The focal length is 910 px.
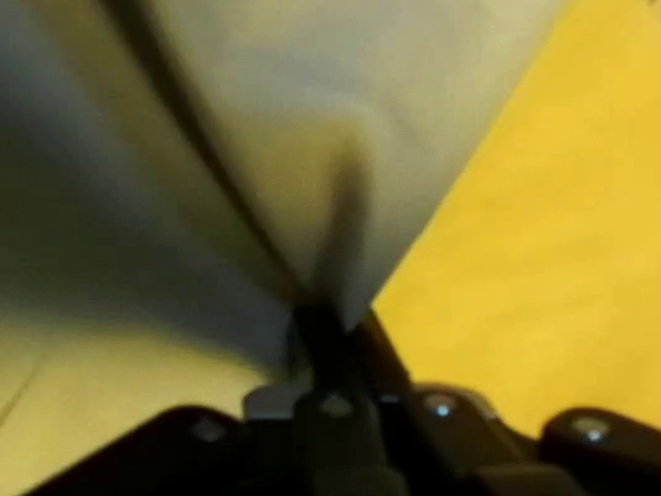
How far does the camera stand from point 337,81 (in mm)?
170

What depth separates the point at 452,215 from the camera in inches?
9.71

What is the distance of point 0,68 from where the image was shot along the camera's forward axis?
169 mm

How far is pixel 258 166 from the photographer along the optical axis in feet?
0.550

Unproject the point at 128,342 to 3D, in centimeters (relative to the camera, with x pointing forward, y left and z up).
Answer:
(20.1, 4.5, -2.1)

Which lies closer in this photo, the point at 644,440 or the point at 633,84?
the point at 644,440

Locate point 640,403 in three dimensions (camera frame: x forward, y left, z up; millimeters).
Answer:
(320, -99, -51)

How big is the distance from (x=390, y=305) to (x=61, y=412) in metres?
0.095

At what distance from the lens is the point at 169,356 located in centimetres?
20.1

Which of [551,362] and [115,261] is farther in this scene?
[551,362]

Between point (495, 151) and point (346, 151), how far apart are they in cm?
8.2

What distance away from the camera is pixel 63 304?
0.196 meters

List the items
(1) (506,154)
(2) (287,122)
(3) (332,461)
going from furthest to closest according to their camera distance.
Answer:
(1) (506,154) → (2) (287,122) → (3) (332,461)

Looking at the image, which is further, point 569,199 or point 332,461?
point 569,199

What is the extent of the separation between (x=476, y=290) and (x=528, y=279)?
0.053ft

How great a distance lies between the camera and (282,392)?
0.458 feet

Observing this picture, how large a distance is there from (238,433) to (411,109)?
0.077 meters

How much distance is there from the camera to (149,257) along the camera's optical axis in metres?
0.189

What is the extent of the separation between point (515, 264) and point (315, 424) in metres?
0.151

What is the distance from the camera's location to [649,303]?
0.297 metres

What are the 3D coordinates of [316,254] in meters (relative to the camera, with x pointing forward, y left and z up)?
(0.173, 0.003, -0.001)

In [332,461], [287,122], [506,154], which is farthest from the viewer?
[506,154]

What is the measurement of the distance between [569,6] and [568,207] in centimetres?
5.7
